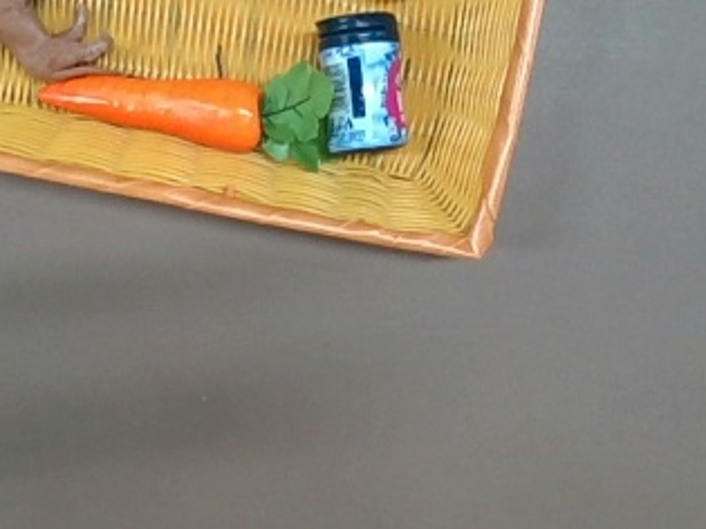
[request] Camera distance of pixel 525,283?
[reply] approximately 558mm
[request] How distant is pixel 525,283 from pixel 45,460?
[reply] approximately 333mm
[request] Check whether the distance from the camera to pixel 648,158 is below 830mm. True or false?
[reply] true
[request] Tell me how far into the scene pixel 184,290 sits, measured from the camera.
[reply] approximately 548mm
